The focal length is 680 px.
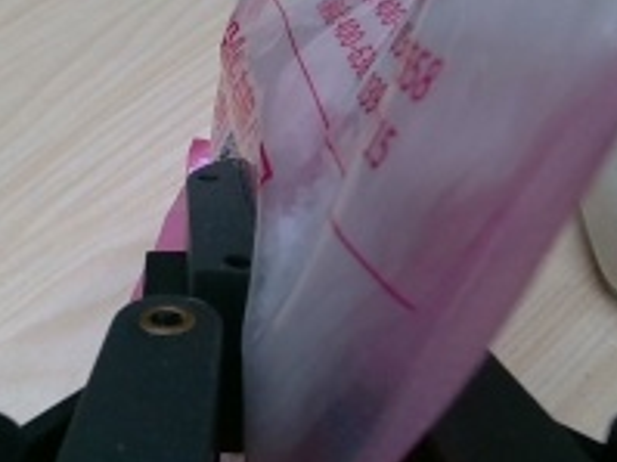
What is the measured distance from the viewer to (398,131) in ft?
0.209

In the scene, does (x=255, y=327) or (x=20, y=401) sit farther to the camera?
(x=20, y=401)

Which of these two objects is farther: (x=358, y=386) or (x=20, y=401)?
(x=20, y=401)

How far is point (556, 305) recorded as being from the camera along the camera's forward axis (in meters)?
0.213

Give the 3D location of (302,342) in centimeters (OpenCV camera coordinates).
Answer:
(-0.1, 1.2, 7.4)

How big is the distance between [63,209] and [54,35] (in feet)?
0.351

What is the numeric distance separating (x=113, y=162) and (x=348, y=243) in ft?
0.656

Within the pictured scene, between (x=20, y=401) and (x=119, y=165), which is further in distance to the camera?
(x=119, y=165)

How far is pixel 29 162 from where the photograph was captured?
25.1cm

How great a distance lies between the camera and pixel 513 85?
55mm

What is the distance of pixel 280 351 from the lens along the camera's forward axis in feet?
0.252

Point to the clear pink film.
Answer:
(448, 141)

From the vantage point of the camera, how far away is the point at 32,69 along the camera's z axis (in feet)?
0.930

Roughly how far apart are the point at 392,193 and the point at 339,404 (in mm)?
22

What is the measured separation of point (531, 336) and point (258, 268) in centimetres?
14.0

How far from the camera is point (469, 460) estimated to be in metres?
0.061

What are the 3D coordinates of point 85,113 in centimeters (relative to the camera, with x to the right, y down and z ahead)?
(-9.2, -4.9, 26.7)

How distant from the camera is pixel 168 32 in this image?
0.297 m
